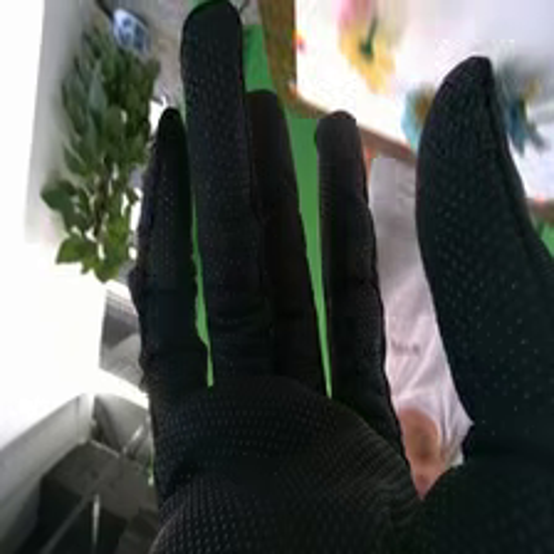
Say the depth of the spot at [105, 384].
A) 10.2 ft B) 6.0 ft
A

Is the separation between the yellow flower at [369, 53] and the camera under 0.5 ft?
A) No B) Yes
A

Checking: how far is the spot at [92, 293] from my camera right now?
A) 9.7 ft B) 5.8 ft C) 3.5 ft D) 16.2 ft
A

Calculate the distance from the yellow flower at [369, 53] to the leafy plant at [100, 149].
A) 64.9 ft B) 34.1 ft C) 9.5 ft D) 18.0 ft
C

Determine whether the leafy plant at [100, 149] is positioned at a distance of less than 10 ft from the camera.
A) No B) Yes
B

what is distance of the spot at [63, 23] to the camera
A) 4.4 ft B) 2.6 ft C) 7.4 ft D) 1.6 ft
C

Measure how much further back the spot at [77, 456] is relative to the spot at [107, 520].
A) 2.7 ft B) 10.8 ft C) 1.4 ft D) 5.4 ft
C

